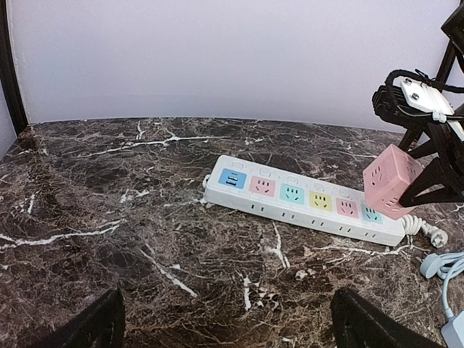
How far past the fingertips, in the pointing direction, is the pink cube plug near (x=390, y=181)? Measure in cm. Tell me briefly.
14.5 centimeters.

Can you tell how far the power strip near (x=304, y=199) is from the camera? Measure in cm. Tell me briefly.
Roughly 32.3 centimeters.

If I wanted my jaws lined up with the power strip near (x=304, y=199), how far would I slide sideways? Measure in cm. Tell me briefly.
Approximately 10.2 centimeters to the right.

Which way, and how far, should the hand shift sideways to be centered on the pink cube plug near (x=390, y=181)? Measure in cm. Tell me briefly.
17.4 centimeters to the right, roughly.

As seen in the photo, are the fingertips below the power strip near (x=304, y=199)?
Yes.

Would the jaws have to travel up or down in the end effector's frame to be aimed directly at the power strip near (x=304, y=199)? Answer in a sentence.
Shift down.

